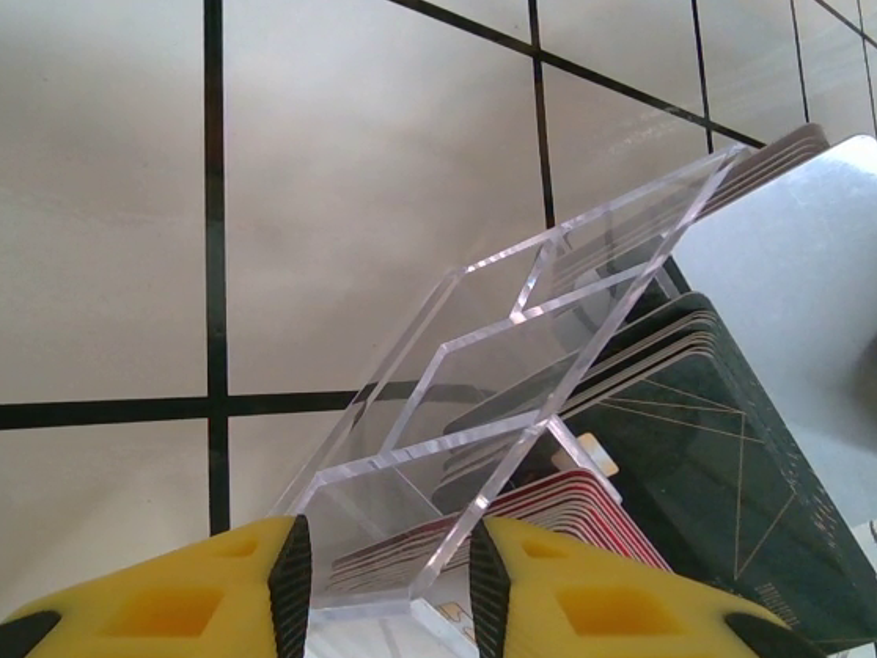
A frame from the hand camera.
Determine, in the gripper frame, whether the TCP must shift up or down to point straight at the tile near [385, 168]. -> Go up.
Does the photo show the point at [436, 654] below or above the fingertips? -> In the photo, the point at [436, 654] is below the fingertips.
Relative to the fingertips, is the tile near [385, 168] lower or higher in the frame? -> In the frame, the tile near [385, 168] appears higher than the fingertips.
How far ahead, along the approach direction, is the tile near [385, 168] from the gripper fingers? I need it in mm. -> About 80 millimetres along the axis.
